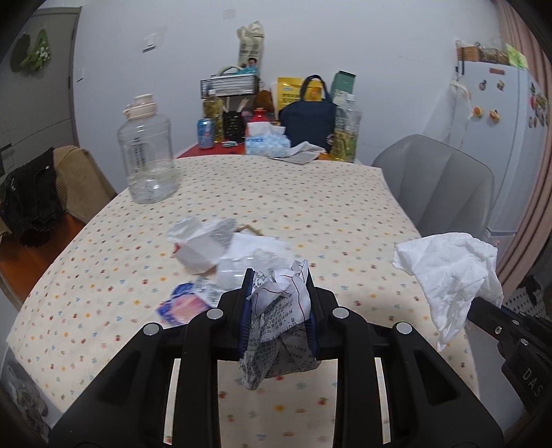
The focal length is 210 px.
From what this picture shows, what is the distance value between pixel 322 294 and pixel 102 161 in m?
1.727

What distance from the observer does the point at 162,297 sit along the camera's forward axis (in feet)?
0.711

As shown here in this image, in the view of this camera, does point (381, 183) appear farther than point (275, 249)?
Yes

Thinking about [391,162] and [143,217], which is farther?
[391,162]

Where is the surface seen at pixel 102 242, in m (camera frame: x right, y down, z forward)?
(-0.311, 0.038, 0.285)

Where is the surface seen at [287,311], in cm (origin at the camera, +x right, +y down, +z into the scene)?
(0.5, 3.8, 8.4)

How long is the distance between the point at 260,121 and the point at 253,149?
0.145 meters

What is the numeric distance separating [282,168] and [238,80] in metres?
0.544

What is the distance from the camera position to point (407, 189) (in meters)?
0.644

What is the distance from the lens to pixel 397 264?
12.4 cm

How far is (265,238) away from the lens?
276 mm

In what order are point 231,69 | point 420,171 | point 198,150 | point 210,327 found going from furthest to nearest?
point 231,69 → point 198,150 → point 420,171 → point 210,327

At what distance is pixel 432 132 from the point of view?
2.954 ft

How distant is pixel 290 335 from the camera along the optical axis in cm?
9.3

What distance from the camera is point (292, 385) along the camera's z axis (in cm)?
14.7

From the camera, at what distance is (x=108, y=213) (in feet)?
1.157

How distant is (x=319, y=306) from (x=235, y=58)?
111.5 cm

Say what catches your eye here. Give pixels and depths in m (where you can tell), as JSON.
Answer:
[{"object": "big clear water jug", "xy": [147, 155]}, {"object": "draped chair", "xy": [52, 193]}, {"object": "pink-blue wrapper", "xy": [183, 305], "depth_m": 0.186}, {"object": "white paper carton", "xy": [204, 248], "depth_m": 0.225}, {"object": "clear crushed plastic bottle", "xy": [242, 269]}, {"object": "flowered table", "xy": [276, 200], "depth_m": 0.416}]
